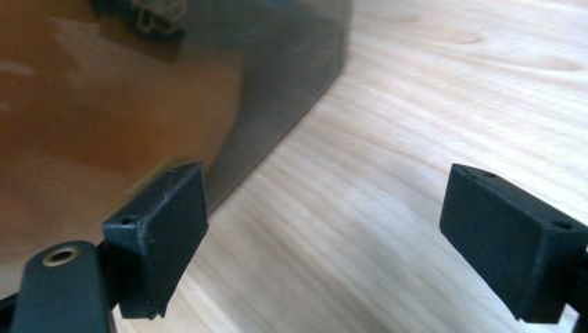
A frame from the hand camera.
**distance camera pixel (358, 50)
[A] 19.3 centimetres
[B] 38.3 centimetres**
A

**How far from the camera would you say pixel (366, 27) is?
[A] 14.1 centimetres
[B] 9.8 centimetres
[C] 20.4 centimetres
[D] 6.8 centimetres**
C

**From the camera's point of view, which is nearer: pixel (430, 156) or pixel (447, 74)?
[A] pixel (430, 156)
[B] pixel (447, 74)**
A

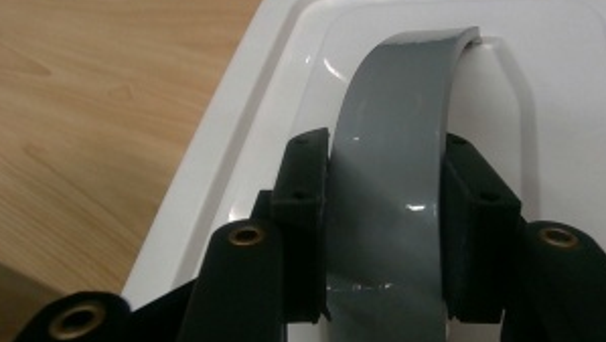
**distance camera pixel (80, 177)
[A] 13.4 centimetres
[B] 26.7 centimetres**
B

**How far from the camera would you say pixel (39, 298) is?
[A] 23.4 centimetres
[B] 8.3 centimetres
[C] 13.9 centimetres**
A

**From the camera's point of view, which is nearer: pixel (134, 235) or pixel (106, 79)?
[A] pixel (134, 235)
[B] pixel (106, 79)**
A

